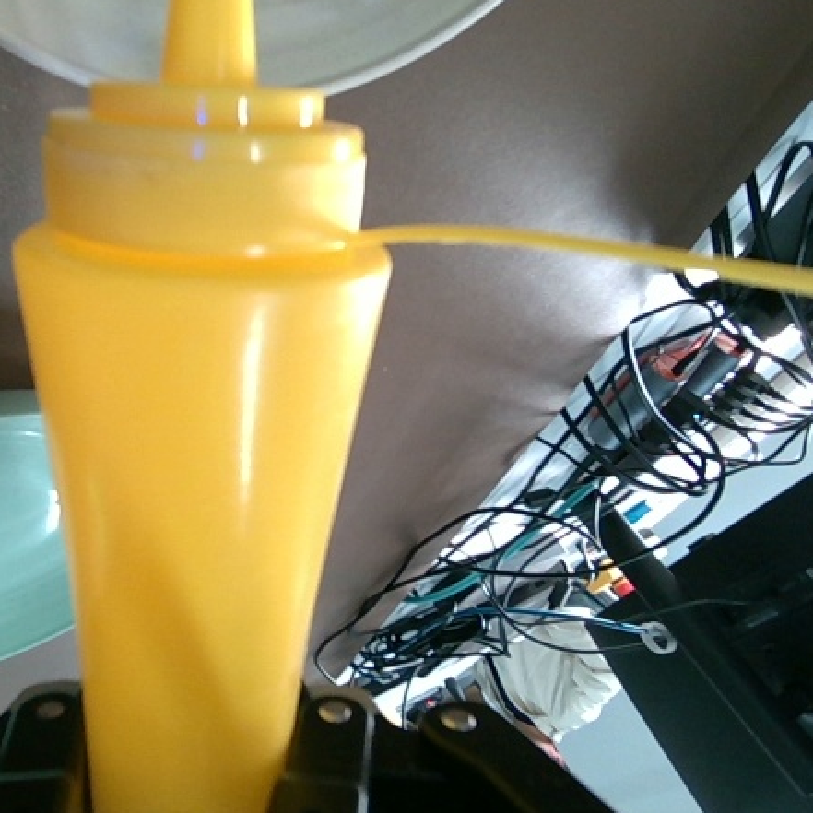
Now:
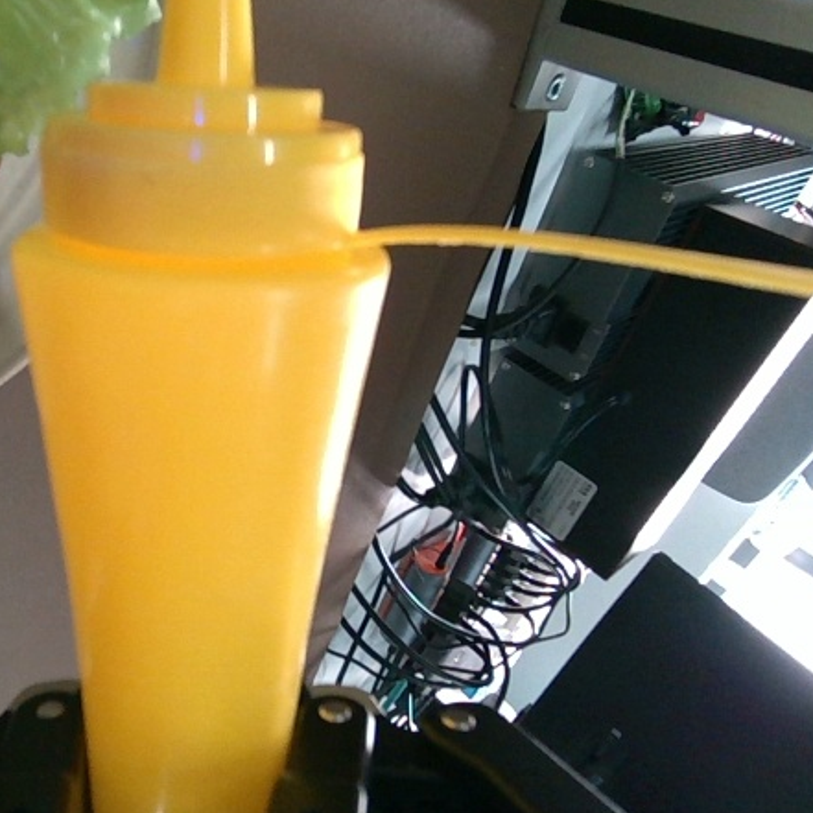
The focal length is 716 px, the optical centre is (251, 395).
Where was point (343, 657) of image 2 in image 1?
[551, 445]
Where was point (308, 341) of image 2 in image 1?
moved
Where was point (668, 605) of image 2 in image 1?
out of view
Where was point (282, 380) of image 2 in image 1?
moved
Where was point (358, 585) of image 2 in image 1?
[589, 376]
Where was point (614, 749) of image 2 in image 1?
[803, 587]
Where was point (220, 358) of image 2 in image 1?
moved
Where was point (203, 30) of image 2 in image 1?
moved
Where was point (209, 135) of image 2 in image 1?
moved
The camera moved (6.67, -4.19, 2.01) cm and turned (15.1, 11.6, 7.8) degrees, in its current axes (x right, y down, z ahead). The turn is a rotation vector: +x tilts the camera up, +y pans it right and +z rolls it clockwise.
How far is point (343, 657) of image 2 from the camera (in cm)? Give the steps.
Match in image 1: (551, 445)
Lens distortion: small
With the camera's turn undone = (551, 445) rotated by (-15.1, -11.6, -7.8) degrees = (418, 601)
Disparity in x = 418 - 343 = 75 px
Pixels from centre = 418 - 251 = 167 px
Depth = (focal length * move right - pixels from centre * move ahead) / disparity = (716 * 6.67 - 167 * 2.01) / 75 = (4775.72 - 335.67) / 75 = 4440.05 / 75 = 59.2 cm
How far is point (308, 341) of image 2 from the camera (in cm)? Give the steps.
Match in image 1: it moved, so can't triangulate
Depth ~ 7.2 cm
